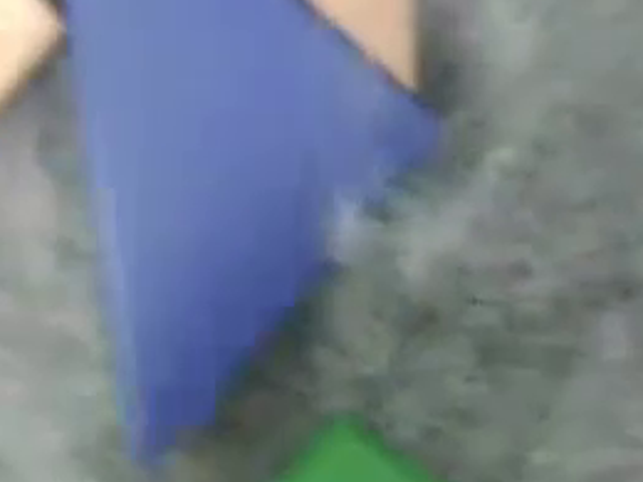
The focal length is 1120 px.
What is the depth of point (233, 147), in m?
0.117
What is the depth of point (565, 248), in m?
0.123
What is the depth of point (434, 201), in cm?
12.2
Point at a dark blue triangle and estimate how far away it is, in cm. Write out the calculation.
Location: (233, 114)
Endpoints: (84, 147), (414, 100)
Span in pixels = √((414 − 84)² + (147 − 100)²) = 333 px
True span ≈ 3.5 cm
Distance from the camera = focal length × true span / span in pixels = 1120 × 3.5 / 333 = 11.8 cm
